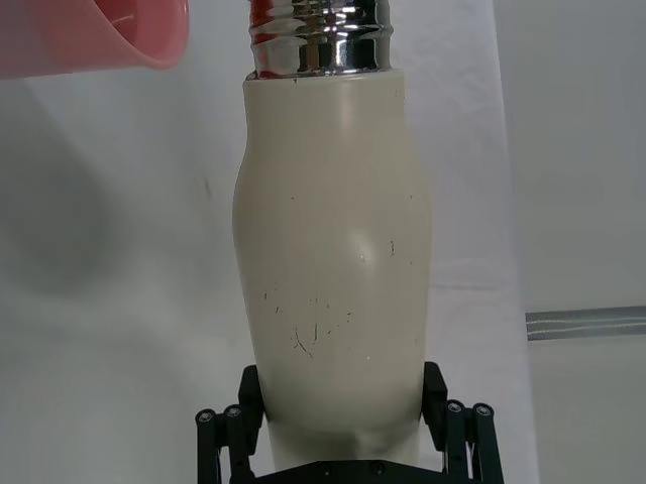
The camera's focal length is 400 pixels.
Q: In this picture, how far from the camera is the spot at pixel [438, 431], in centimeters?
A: ~14.5 cm
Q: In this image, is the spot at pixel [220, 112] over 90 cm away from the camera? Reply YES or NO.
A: NO
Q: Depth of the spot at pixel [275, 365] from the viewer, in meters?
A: ~0.136 m
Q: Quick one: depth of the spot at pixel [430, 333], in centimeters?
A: ~52.5 cm
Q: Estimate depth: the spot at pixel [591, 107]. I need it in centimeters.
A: ~66.7 cm
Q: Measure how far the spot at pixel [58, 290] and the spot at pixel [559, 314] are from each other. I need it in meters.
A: ~0.778 m
